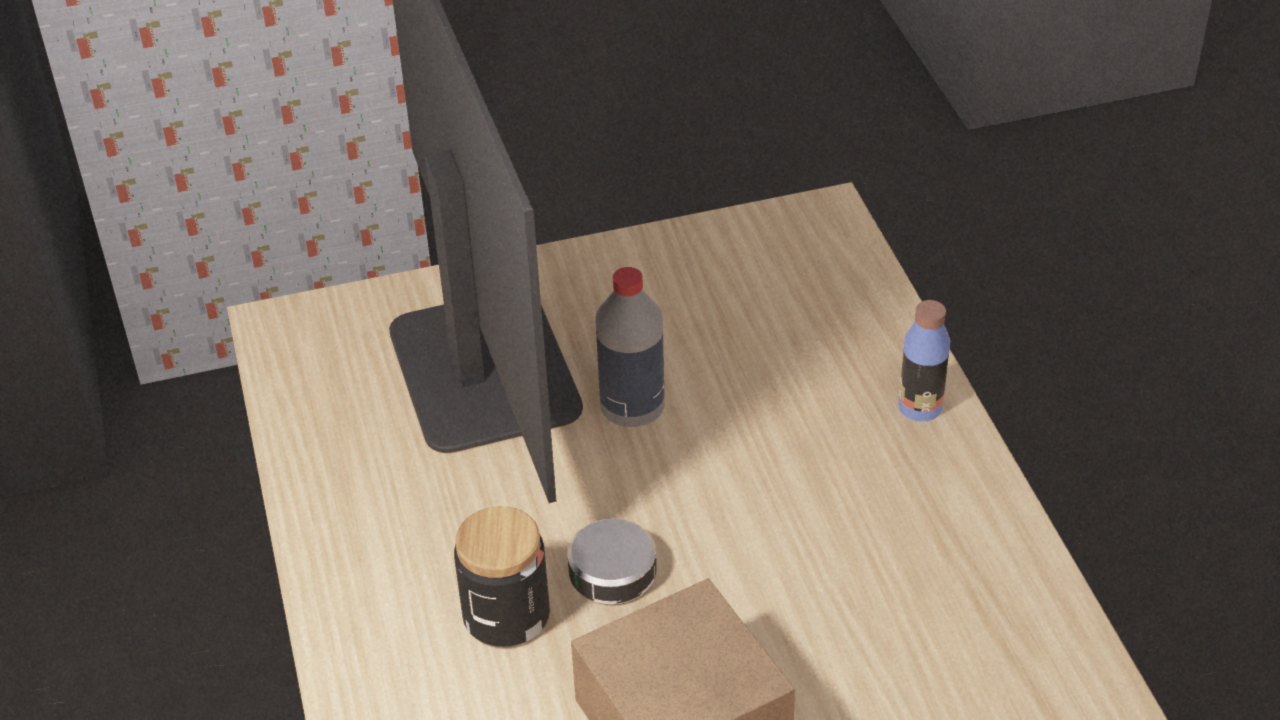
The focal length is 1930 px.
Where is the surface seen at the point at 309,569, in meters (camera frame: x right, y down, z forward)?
(-0.323, 0.205, 1.887)

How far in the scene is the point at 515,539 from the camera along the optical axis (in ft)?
5.76

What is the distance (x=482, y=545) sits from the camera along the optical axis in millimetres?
1752

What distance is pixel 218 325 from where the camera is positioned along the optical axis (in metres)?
2.94

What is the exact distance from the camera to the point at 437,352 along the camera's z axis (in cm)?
209.2

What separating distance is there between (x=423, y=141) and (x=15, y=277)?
755 millimetres

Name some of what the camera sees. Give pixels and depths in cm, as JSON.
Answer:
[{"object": "bottle", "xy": [630, 352], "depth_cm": 194.3}, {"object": "can", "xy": [612, 561], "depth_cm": 183.9}]

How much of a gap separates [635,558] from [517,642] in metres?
0.14

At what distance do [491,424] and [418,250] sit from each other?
98.3 cm

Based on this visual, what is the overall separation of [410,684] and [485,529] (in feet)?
0.53

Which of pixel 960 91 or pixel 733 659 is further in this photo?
pixel 960 91

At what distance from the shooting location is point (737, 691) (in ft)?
5.44

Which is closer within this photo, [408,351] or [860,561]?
[860,561]

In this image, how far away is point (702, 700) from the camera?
5.425 feet

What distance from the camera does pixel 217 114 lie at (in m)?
2.69

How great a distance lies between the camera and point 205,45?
260.8cm

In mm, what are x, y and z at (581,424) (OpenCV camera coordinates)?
(-61, 67, 2021)

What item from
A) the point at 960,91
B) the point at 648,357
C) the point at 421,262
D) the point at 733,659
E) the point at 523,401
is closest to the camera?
the point at 733,659
